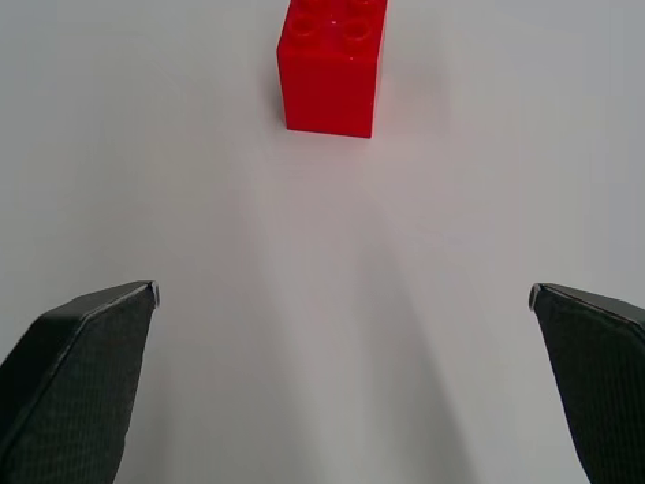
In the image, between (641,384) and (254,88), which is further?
(254,88)

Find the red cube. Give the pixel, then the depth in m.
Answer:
(334, 38), 0.163 m

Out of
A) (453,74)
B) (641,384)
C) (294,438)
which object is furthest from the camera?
(453,74)

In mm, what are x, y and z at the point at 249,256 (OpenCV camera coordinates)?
(-22, 4, 166)

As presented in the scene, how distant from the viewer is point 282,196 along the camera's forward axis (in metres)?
0.178

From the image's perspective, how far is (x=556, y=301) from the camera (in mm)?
93

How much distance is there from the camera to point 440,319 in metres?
0.152

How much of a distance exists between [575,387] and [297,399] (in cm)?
7.6

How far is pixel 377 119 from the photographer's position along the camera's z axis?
0.193 m

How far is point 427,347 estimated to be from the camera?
148mm

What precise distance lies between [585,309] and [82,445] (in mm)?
75

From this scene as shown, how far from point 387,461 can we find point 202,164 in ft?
0.370

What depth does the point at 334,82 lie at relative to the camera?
168 millimetres

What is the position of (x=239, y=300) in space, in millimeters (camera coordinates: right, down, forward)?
(-24, 17, 157)

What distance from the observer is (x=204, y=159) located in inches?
7.38

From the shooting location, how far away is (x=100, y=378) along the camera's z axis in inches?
2.96

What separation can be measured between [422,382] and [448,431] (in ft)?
0.046

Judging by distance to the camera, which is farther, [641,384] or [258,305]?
[258,305]
